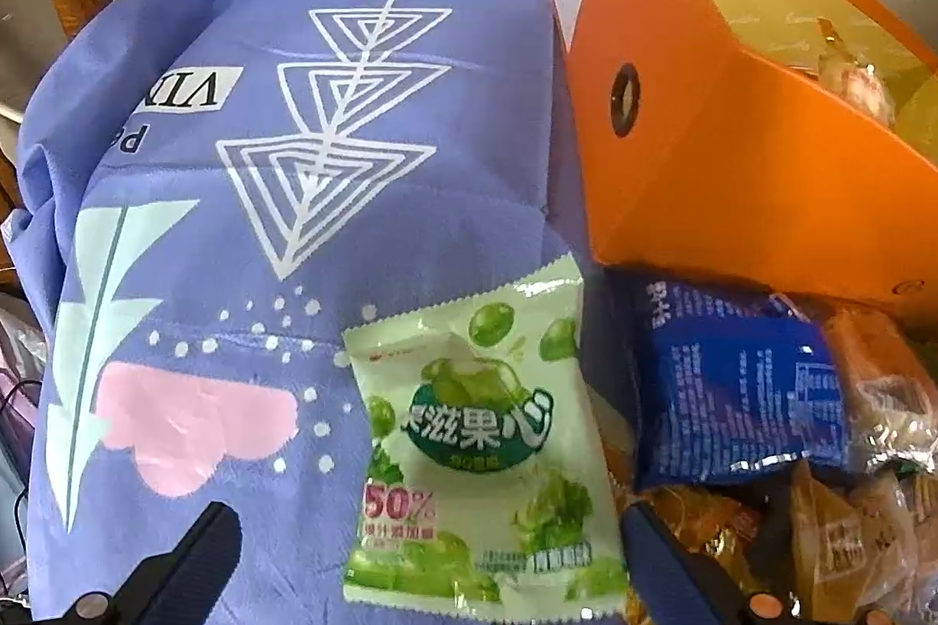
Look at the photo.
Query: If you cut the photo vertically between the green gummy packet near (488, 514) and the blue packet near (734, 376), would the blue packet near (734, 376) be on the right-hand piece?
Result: yes
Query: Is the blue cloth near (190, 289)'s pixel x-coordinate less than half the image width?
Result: yes
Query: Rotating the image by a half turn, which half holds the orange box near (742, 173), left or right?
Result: left
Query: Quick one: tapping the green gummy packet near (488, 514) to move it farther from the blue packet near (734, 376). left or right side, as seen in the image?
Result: right
